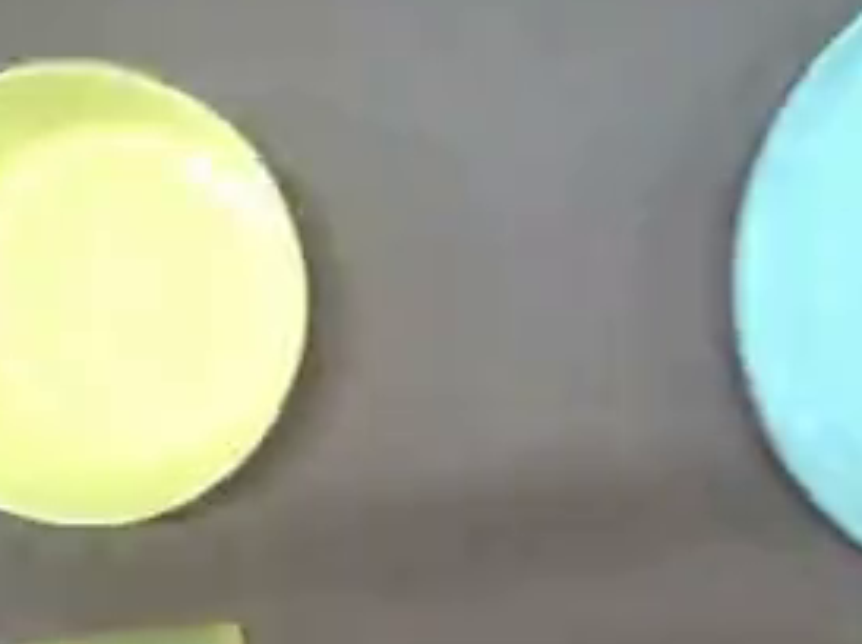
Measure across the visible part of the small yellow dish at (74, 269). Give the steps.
True size ~ 11.9 cm
Edge pixels: (77, 61), (77, 522)
Size in pixels = 522 - 61 = 461 px
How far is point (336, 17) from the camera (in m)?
0.348
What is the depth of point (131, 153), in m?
0.348
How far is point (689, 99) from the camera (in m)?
0.350
